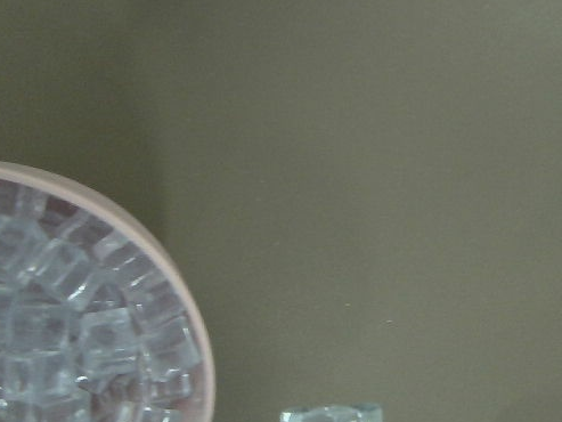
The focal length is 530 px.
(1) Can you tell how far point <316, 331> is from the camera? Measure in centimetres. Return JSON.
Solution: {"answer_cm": 33.7}
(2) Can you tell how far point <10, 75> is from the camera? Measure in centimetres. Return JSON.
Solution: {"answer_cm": 26.4}
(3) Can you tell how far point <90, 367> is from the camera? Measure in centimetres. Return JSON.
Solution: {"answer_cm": 25.3}
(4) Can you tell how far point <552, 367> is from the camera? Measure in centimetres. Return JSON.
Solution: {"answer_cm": 38.0}
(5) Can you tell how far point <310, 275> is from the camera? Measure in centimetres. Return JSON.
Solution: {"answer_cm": 32.5}
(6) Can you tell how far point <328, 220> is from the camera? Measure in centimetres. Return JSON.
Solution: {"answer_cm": 31.5}
